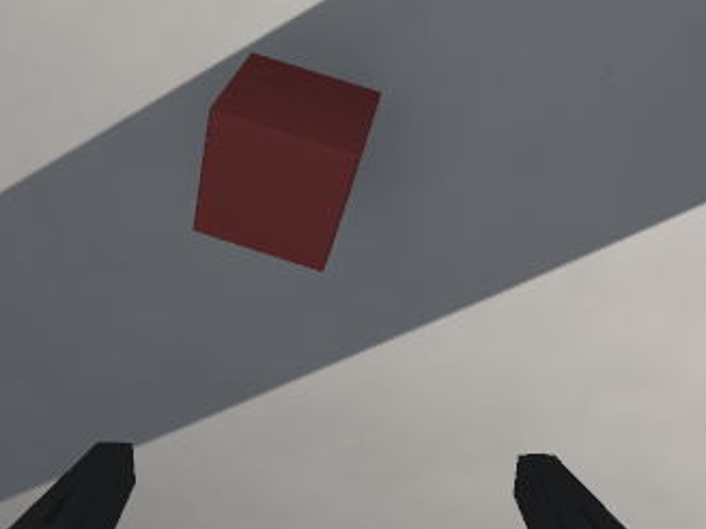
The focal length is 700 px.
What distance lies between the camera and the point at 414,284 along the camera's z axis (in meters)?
0.30

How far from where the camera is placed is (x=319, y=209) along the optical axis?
0.23m

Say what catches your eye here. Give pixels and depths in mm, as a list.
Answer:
- block (283, 160): 218 mm

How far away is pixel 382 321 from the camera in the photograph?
12.41 inches

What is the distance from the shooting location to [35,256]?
32.9 cm

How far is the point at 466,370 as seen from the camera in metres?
0.32

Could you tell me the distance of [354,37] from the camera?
0.24 metres

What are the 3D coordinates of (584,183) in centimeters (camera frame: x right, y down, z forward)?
(8.1, -2.8, 25.9)

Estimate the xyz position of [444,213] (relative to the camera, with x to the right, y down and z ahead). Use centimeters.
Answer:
(3.5, -1.9, 27.6)

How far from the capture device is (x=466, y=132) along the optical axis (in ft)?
0.84

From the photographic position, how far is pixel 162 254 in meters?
0.31
